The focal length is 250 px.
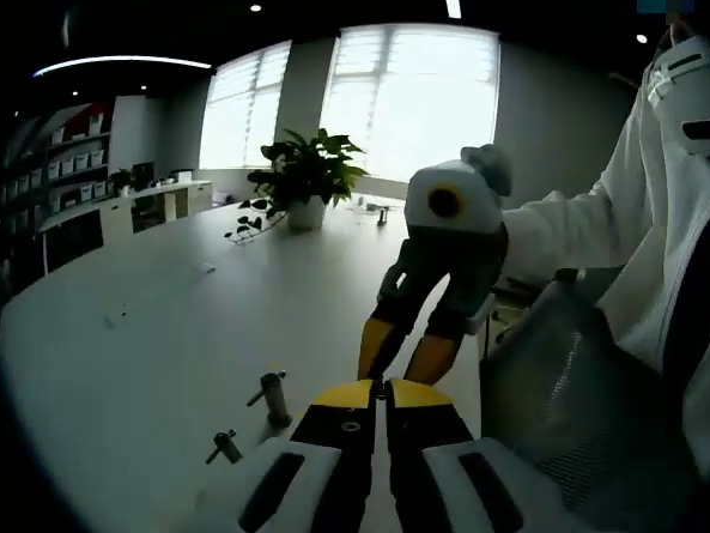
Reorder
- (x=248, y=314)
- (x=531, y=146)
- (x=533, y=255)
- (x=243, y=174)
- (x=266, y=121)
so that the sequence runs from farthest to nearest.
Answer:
(x=243, y=174), (x=266, y=121), (x=531, y=146), (x=248, y=314), (x=533, y=255)

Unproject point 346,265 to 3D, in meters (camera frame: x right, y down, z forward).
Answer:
(-0.020, -0.003, 0.624)

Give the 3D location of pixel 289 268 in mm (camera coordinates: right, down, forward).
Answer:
(-153, 5, 575)

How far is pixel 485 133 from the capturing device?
1928 mm

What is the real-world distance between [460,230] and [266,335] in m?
0.303

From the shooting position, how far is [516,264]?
0.715 ft

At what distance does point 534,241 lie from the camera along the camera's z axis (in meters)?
0.208

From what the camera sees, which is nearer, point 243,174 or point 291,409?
point 291,409

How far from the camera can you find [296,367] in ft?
0.993

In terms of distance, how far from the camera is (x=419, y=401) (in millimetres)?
86

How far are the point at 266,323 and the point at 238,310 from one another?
6.5 centimetres

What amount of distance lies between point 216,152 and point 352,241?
3642mm

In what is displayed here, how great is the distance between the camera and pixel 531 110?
5.272 feet

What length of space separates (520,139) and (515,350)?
2358mm

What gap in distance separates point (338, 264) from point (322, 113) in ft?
7.958

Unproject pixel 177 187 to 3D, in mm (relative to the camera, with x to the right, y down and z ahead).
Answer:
(-2226, -976, 2479)

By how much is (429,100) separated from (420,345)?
8.510ft

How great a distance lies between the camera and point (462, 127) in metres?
1.993

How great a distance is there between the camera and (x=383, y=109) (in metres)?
2.201

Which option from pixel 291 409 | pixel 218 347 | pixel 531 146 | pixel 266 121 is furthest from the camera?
pixel 266 121

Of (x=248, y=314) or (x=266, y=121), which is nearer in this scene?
(x=248, y=314)

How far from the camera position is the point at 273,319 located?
1.290ft

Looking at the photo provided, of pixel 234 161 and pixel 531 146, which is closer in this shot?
pixel 531 146
